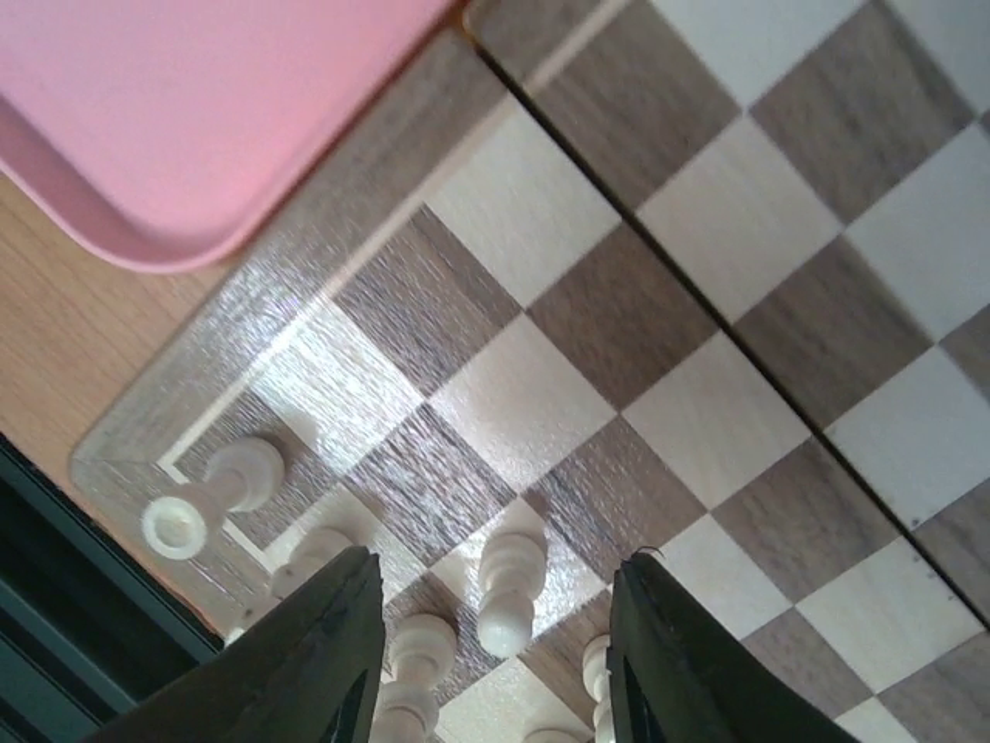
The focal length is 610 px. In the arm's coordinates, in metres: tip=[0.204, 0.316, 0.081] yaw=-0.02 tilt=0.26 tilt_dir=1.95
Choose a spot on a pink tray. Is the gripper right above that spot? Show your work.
Pink tray: pixel (163, 119)
Going straight down, the gripper lands at: (524, 479)
Error right in the image: about -0.094 m
Error up in the image: about 0.083 m
Image right, in the arm's axes = (cos(yaw), sin(yaw)) = (cos(-0.02), sin(-0.02)) = (1.000, -0.020)
Image up, in the arm's axes = (-sin(yaw), cos(yaw)) = (0.020, 1.000)
Move = error right * image right + error up * image up = -0.094 * (1.000, -0.020) + 0.083 * (0.020, 1.000) = (-0.092, 0.085) m
Target = tip + move = (0.204, 0.316) + (-0.092, 0.085) = (0.112, 0.401) m
Distance to move = sqrt((-0.092)^2 + 0.085^2) = 0.125 m
Lined up (within 0.02 m)? 0.125 >= 0.02, so no
